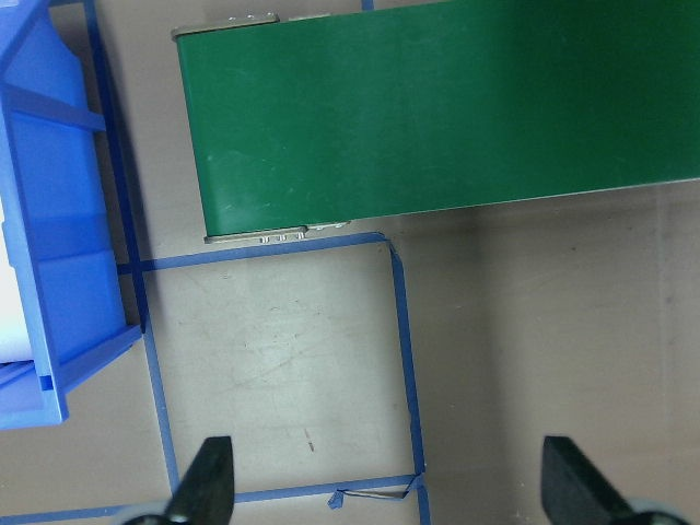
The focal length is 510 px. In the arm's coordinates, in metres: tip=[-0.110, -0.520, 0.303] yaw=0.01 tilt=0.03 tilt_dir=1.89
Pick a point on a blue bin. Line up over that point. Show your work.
Blue bin: at (67, 330)
Going straight down, the gripper lands at: (372, 297)
Error right in the picture ≈ -0.227 m
Error up in the picture ≈ -0.004 m
Picture right, in the arm's axes = (cos(yaw), sin(yaw)) = (cos(0.01), sin(0.01)) = (1.000, 0.010)
Picture up, in the arm's axes = (-sin(yaw), cos(yaw)) = (-0.010, 1.000)
Move = error right * picture right + error up * picture up = -0.227 * (1.000, 0.010) + (-0.004) * (-0.010, 1.000) = (-0.227, -0.006) m
Target = tip + move = (-0.110, -0.520) + (-0.227, -0.006) = (-0.337, -0.526) m
Distance to move = sqrt((-0.227)^2 + (-0.006)^2) = 0.227 m
Lined up before moving (within 0.02 m)? 0.227 >= 0.02, so no
